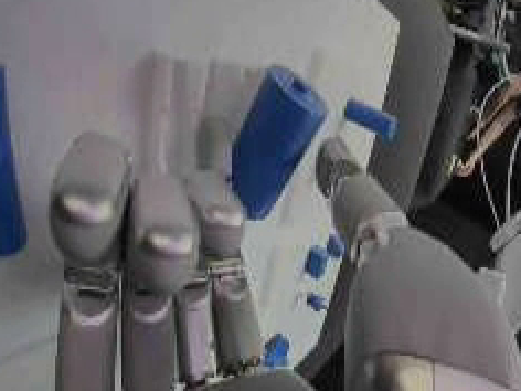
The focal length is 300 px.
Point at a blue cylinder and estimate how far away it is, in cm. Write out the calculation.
Location: (277, 133)
Endpoints: (241, 131), (300, 160)
Size in the image = sqrt((300 - 241)**2 + (160 - 131)**2) = 66 px
Real size ~ 3.1 cm
Depth = focal length * real size / size in the image = 300 * 3.1 / 66 = 14.1 cm
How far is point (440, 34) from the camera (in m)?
0.434
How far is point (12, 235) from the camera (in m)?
0.076
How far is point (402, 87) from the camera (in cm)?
35.6
